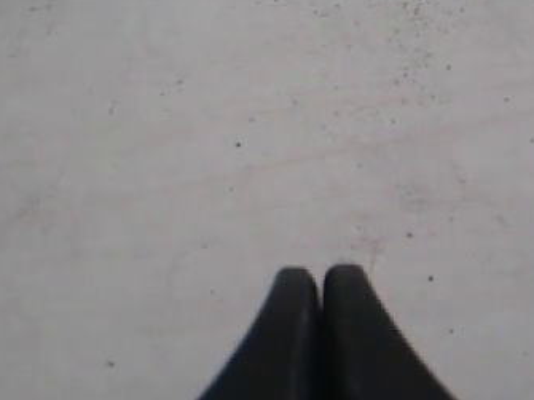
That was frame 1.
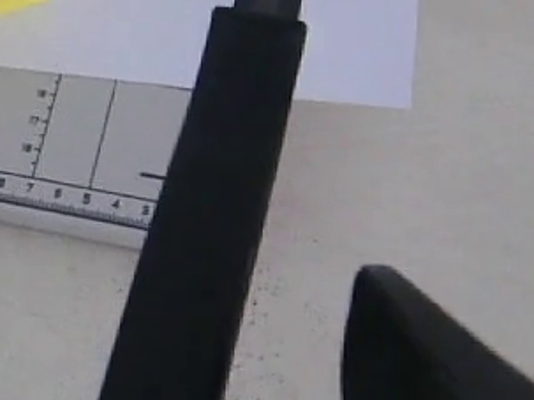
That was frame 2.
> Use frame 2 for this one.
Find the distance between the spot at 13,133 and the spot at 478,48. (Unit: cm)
Approximately 17.2 cm.
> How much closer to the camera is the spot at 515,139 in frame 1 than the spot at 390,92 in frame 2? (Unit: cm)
12.4 cm.
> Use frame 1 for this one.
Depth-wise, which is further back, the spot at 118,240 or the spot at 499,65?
The spot at 118,240.
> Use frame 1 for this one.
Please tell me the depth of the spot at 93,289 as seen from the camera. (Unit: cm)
Approximately 24.2 cm.
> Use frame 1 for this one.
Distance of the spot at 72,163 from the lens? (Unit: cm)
Approximately 24.6 cm.
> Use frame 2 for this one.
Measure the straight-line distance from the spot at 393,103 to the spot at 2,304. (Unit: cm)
Approximately 15.9 cm.
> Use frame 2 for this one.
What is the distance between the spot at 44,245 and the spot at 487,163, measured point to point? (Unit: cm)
Approximately 16.0 cm.
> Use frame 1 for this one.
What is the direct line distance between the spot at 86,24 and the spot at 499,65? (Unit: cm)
Approximately 12.7 cm.
